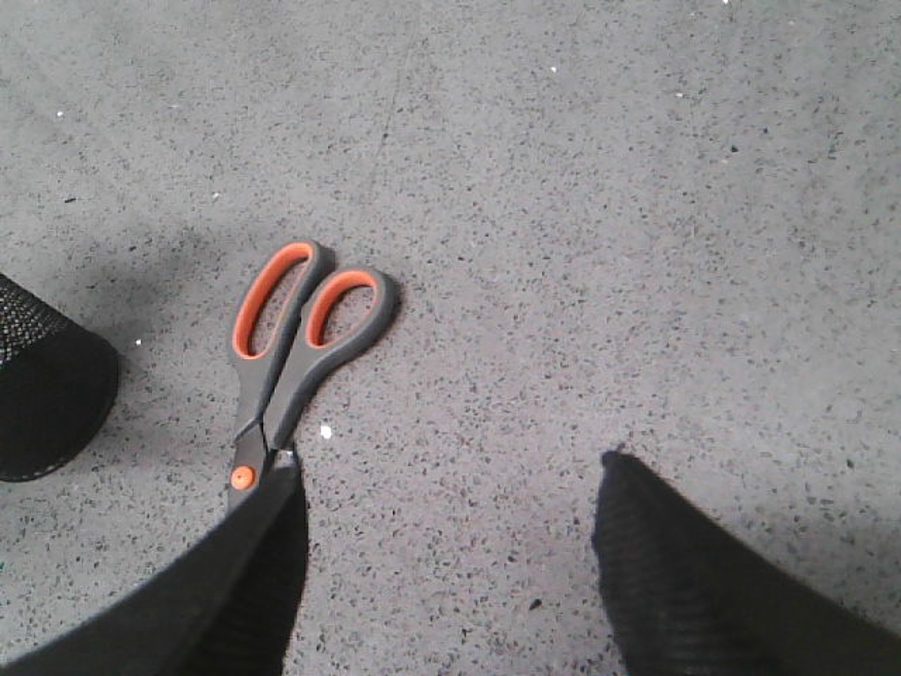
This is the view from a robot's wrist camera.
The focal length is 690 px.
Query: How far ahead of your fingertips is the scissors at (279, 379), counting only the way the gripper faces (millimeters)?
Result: 187 millimeters.
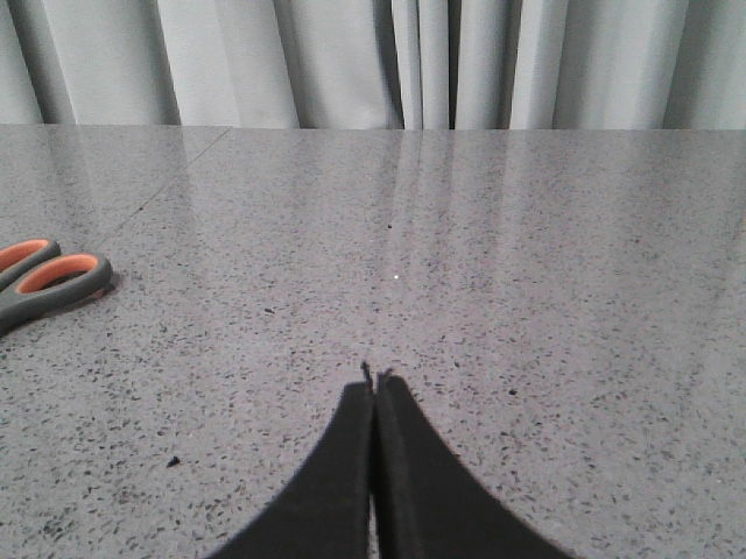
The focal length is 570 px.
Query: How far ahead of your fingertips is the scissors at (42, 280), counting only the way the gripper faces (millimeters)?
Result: 188 millimeters.
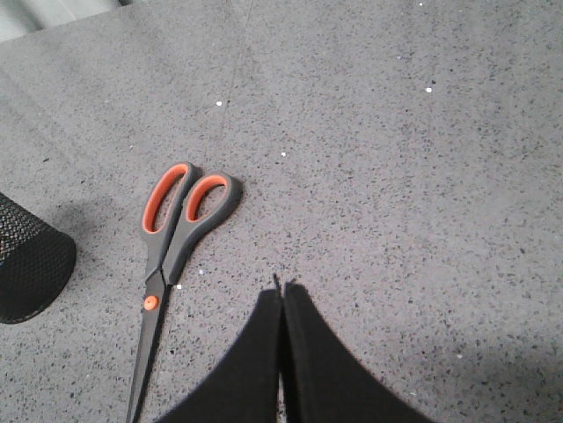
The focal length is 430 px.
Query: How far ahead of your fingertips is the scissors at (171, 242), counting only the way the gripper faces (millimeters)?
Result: 187 millimeters.
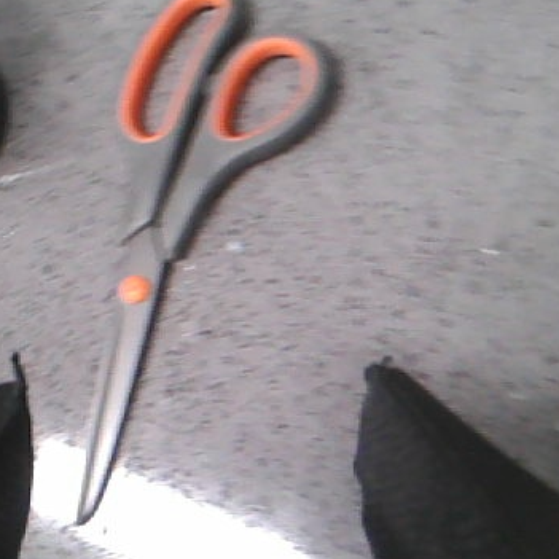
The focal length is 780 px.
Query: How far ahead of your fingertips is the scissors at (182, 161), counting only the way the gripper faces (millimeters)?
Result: 174 millimeters.
